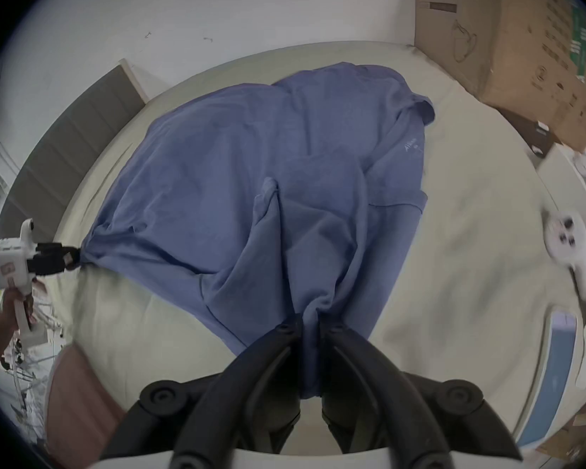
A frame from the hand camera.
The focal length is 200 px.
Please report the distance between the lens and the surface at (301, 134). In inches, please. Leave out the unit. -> 8
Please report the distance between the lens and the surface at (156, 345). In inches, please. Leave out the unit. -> 7
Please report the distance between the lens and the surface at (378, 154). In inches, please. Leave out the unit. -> 7
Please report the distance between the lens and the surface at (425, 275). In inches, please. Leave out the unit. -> 5
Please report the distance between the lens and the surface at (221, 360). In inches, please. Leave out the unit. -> 6
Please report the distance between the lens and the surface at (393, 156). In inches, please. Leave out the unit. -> 7
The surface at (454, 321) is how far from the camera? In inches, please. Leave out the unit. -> 4
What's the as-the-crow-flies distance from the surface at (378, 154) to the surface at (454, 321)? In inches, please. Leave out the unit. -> 6
